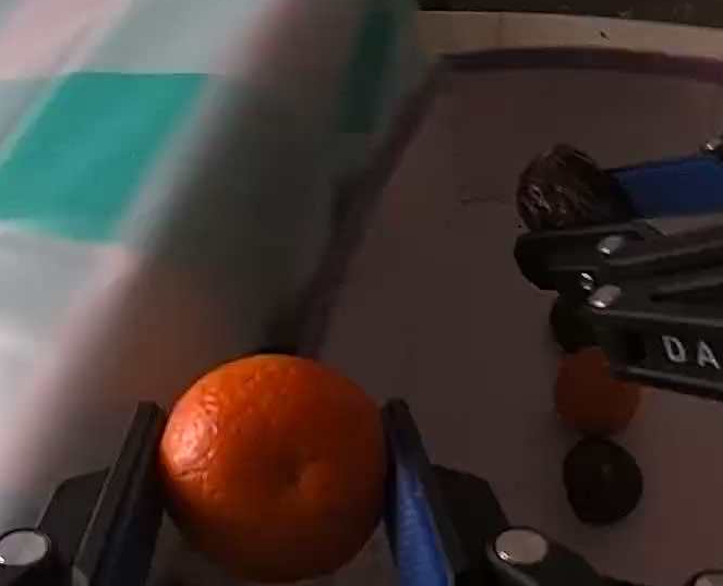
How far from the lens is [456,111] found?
36.7 cm

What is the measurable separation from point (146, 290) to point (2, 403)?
0.118ft

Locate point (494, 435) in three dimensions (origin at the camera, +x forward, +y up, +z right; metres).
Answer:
(0.329, -0.071, 0.068)

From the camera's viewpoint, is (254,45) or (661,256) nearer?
(661,256)

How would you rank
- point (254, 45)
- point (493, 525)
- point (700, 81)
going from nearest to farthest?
1. point (493, 525)
2. point (254, 45)
3. point (700, 81)

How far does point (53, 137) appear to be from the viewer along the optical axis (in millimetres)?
157

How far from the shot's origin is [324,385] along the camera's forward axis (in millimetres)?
107

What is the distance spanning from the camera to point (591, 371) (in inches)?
11.88

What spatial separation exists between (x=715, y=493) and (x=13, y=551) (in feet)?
1.028

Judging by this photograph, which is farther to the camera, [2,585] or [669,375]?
[669,375]

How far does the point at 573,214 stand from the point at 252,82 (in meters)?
0.099

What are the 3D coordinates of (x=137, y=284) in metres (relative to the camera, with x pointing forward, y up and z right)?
(0.126, 0.001, -0.043)

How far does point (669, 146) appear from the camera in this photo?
34.8 cm

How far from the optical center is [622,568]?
278 millimetres

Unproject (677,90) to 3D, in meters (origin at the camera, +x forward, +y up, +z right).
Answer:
(0.322, 0.104, 0.173)

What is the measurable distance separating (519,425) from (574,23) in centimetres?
103.2

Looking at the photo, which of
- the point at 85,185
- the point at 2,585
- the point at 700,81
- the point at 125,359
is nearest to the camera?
the point at 2,585

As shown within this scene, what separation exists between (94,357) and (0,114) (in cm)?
10.0

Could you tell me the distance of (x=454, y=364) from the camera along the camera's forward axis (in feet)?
1.174

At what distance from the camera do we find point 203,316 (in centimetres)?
13.7

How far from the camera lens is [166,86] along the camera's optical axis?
0.517ft

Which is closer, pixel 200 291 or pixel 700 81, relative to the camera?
pixel 200 291

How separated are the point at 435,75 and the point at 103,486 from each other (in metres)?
0.306
